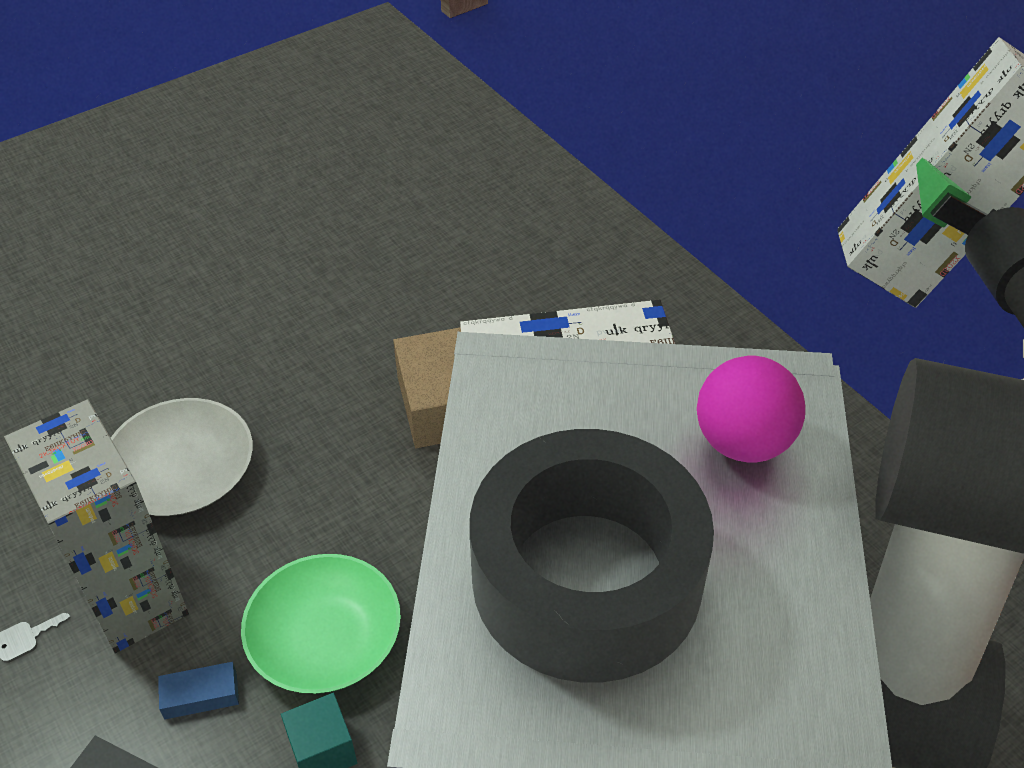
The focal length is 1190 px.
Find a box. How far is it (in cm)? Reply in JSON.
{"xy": [964, 154], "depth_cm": 93.5}
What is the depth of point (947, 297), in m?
2.370
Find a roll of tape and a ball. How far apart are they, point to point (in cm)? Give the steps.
Roll of tape: at (601, 490), depth ≈ 60.2 cm
Ball: at (751, 409), depth ≈ 60.3 cm
Offset across the image ≈ 8.7 cm
Depth offset = 60.3 − 60.2 = 0.1 cm
Distance = √(offset across the image² + depth offset²) = √(8.7² + 0.1²) = 8.7 cm
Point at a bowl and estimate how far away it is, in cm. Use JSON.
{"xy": [184, 453], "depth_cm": 104.2}
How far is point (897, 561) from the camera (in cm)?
66.3
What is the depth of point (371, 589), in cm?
93.6
